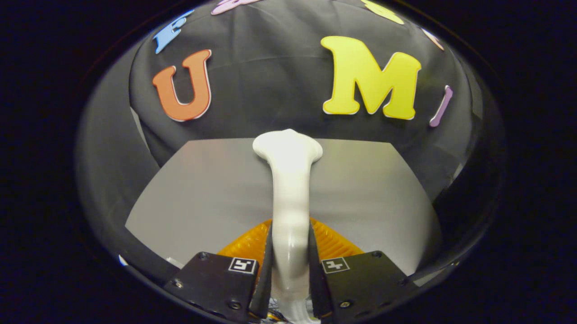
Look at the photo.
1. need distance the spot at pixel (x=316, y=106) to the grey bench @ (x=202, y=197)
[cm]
40.4 centimeters
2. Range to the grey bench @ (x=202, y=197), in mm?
169 millimeters
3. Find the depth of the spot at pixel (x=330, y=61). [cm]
30.0 centimeters
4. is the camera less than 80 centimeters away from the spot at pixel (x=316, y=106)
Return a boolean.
true
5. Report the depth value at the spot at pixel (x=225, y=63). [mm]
295 millimeters
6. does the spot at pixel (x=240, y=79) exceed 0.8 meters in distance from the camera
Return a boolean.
false
